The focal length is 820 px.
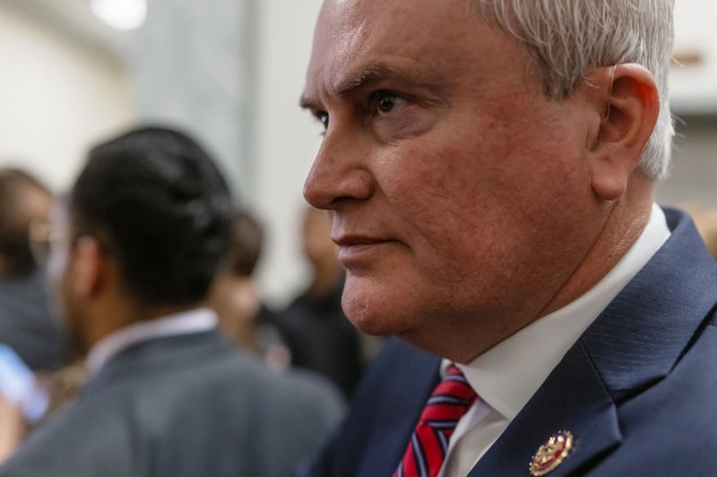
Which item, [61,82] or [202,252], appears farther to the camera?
[61,82]

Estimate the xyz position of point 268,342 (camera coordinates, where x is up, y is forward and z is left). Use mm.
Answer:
(-366, 2902, 317)

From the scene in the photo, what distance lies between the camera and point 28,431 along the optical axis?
196 centimetres

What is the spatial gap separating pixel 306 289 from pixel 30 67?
15.5 ft

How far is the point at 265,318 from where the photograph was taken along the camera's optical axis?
304 centimetres

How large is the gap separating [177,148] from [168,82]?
8.41ft

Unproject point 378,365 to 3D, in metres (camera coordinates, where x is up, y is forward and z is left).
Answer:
(-0.20, 1.28, -0.03)

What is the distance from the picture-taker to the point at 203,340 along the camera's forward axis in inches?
69.5

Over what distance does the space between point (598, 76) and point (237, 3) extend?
361cm

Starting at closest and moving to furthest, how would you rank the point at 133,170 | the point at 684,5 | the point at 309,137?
the point at 133,170 → the point at 684,5 → the point at 309,137

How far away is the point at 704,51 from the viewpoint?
348 centimetres

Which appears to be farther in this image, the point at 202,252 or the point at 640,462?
the point at 202,252

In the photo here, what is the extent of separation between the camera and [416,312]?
921mm

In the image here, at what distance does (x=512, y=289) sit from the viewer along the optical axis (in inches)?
36.2

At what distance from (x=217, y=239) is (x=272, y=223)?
2433mm

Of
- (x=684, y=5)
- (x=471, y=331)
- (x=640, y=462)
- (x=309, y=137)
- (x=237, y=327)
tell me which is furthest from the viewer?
(x=309, y=137)

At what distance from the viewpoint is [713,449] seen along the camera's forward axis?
0.76 metres

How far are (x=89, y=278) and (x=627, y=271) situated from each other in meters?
1.20

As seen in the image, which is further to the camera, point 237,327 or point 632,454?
point 237,327

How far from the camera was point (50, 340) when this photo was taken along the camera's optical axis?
105 inches

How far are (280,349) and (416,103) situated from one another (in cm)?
209

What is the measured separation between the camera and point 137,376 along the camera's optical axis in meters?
1.67

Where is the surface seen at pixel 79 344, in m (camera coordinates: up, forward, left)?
(-0.24, 1.84, 0.62)
